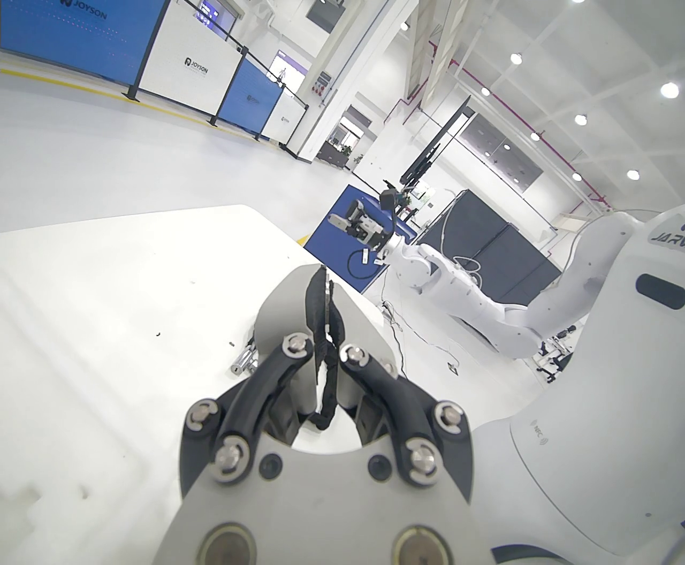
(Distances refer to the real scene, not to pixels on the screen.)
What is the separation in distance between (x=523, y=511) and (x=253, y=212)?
89.7cm

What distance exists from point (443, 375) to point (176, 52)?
442.7 centimetres

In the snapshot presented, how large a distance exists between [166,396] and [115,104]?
3264 millimetres

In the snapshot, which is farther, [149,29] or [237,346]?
[149,29]

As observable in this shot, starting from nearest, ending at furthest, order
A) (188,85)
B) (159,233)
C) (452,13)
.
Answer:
(159,233) < (188,85) < (452,13)

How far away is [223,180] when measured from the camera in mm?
2527

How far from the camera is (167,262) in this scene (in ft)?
1.419

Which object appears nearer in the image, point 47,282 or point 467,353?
point 47,282

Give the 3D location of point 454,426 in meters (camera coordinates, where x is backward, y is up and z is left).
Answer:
(-0.070, -0.039, -0.035)

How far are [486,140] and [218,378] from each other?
766.9 centimetres

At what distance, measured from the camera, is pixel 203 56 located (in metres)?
2.960

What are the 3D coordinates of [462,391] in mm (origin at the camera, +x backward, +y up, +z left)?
(-2340, -973, -1258)

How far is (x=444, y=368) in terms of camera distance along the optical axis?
2.469 meters

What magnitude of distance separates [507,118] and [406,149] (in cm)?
235.9

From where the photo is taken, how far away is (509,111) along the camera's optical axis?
18.597ft

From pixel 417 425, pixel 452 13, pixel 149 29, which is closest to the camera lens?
pixel 417 425

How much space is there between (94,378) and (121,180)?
1.818 metres

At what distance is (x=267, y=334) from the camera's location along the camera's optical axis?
10.3 cm

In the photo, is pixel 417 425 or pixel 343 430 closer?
pixel 417 425

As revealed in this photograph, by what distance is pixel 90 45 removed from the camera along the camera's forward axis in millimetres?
1925

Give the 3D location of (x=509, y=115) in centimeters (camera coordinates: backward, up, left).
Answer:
(-568.5, 402.3, -427.7)

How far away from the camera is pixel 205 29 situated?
108.08 inches

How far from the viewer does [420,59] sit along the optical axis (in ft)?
18.480
